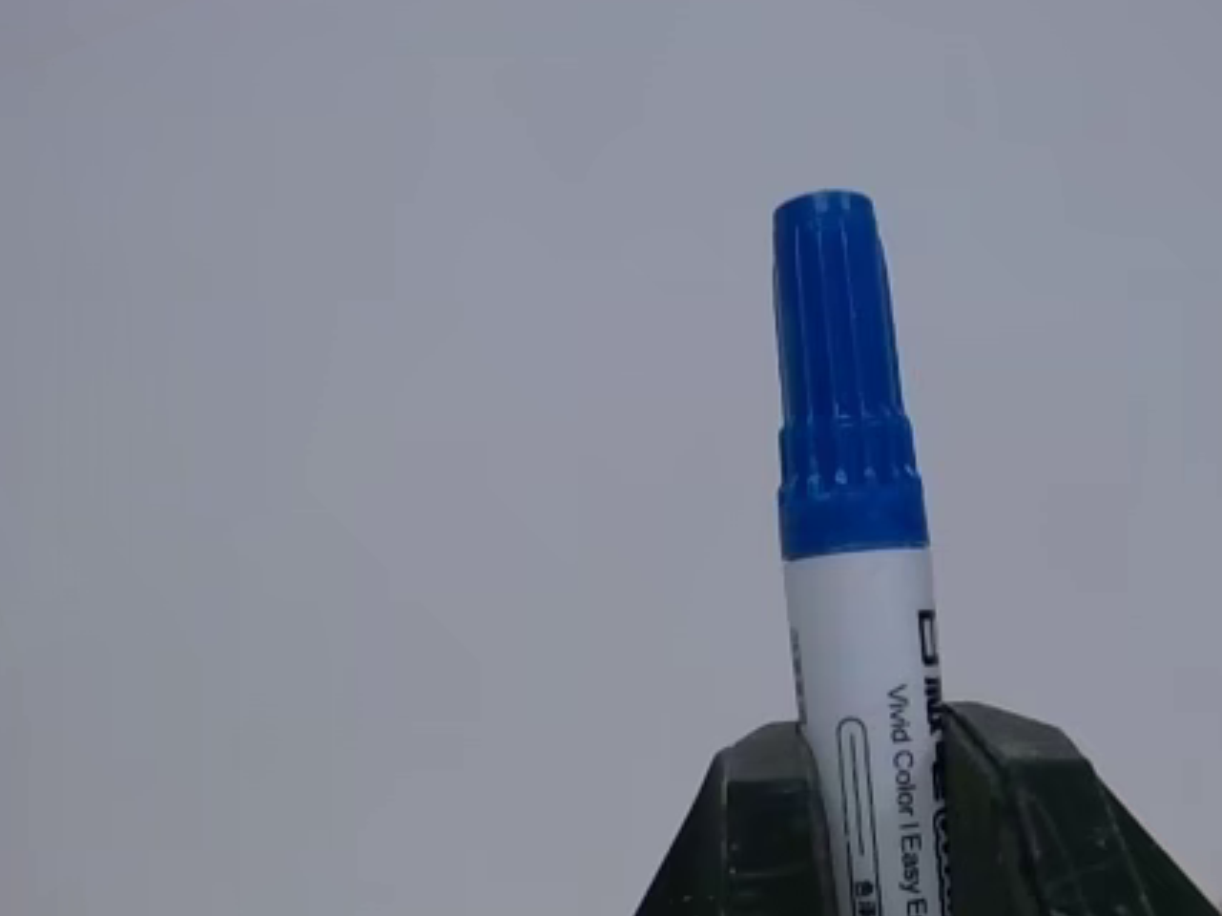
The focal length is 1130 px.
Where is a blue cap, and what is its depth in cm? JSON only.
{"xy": [848, 433], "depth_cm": 9.5}
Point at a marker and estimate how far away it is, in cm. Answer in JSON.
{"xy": [854, 508], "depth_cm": 9.4}
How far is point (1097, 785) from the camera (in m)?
0.078
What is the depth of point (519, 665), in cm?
51.4
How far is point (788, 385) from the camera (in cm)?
9.8
